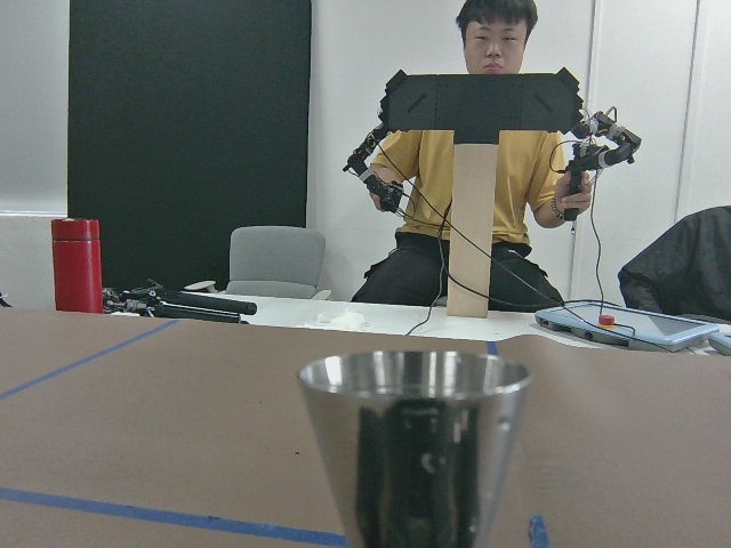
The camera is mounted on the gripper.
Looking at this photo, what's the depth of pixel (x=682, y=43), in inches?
89.0
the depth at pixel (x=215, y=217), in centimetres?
247.7
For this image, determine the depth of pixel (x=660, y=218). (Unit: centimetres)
237.3
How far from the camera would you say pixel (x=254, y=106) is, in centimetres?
239.9
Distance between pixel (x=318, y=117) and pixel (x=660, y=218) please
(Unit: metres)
1.623
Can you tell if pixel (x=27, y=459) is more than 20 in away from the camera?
no
